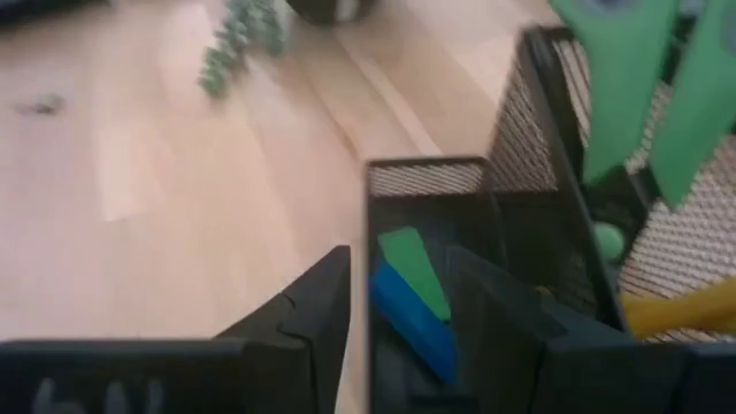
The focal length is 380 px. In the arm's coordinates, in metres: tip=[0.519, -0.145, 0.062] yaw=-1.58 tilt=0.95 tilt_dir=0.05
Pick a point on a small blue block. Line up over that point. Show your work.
Small blue block: at (415, 322)
Going straight down, the gripper lands at: (403, 316)
Gap right in the picture ≈ 0.004 m
Gap up in the picture ≈ -0.002 m
Picture right, in the arm's axes = (cos(yaw), sin(yaw)) = (cos(-1.58), sin(-1.58)) = (-0.009, -1.000)
Picture up, in the arm's axes = (-sin(yaw), cos(yaw)) = (1.000, -0.009)
Move = gap right × picture right + gap up × picture up = 0.004 × (-0.009, -1.000) + (-0.002) × (1.000, -0.009) = (-0.002, -0.004) m
Target = tip + move = (0.519, -0.145) + (-0.002, -0.004) = (0.517, -0.149) m
Distance to move = √((-0.002)² + (-0.004)²) = 0.004 m
Lined up before moving (within 0.02 m)? 0.004 < 0.02, so yes
